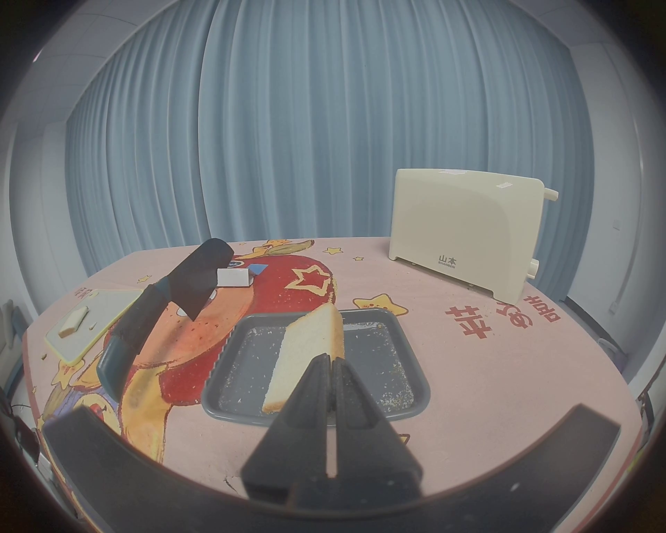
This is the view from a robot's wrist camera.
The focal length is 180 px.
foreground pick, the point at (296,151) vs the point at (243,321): point at (243,321)
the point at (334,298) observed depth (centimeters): 22.1
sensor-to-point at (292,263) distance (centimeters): 32.6
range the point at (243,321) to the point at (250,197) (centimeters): 92.5
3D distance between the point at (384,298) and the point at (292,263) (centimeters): 18.2
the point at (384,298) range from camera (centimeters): 21.6
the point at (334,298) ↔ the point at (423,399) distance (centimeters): 14.8
